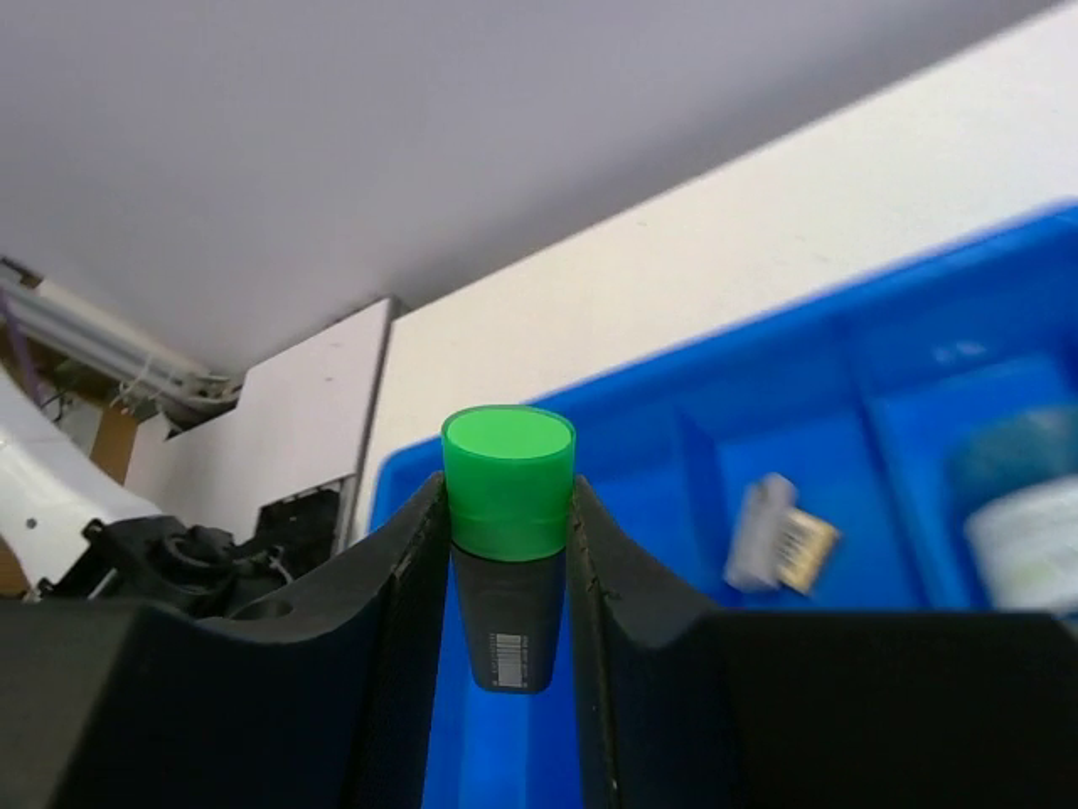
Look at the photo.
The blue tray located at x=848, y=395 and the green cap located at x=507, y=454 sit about 9.5 inches from each other.
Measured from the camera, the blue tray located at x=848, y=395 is 12.2 inches away.
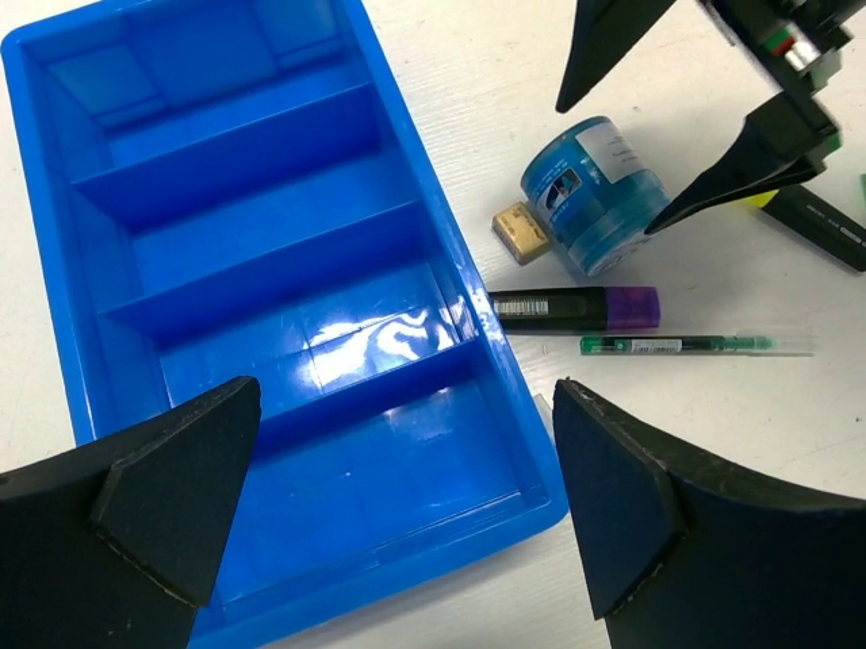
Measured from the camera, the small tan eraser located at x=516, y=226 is 13.3 inches away.
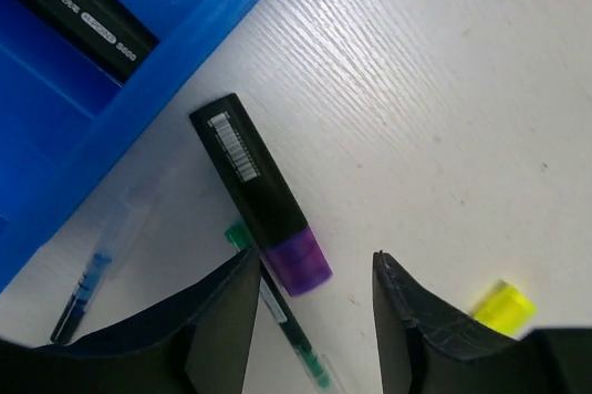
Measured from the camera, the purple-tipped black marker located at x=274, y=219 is 8.3 inches away.
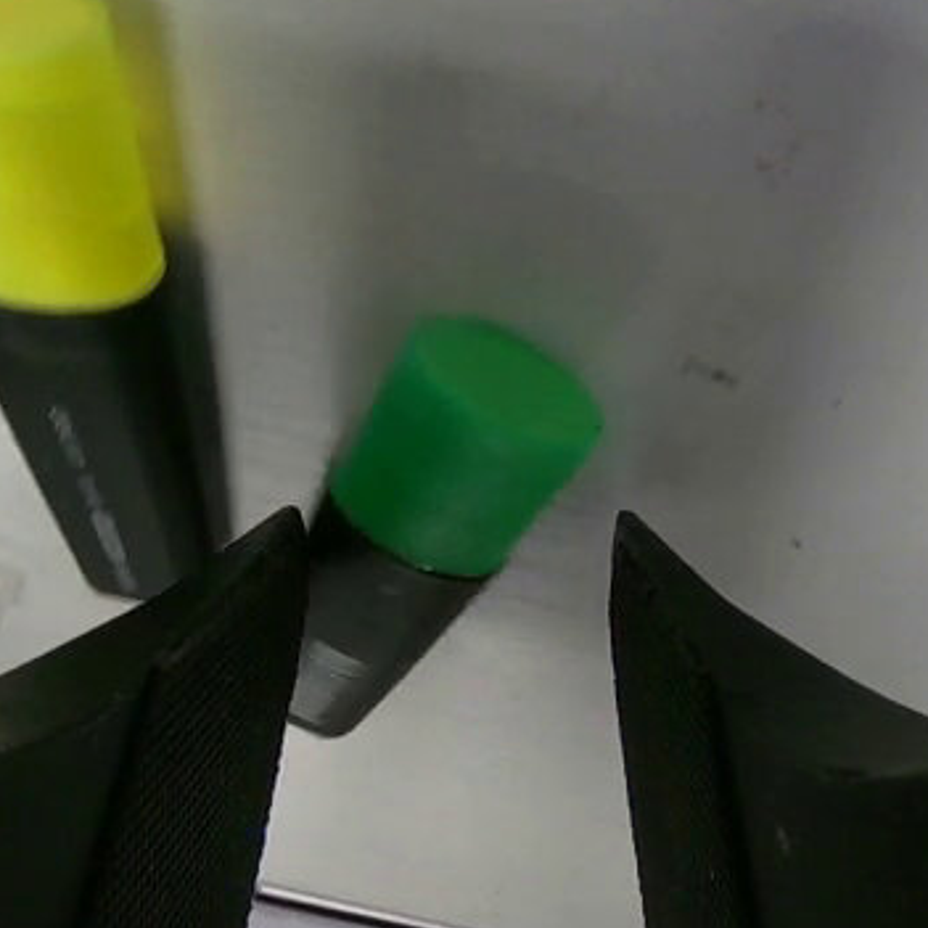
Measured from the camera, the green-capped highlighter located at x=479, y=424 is 4.8 inches away.
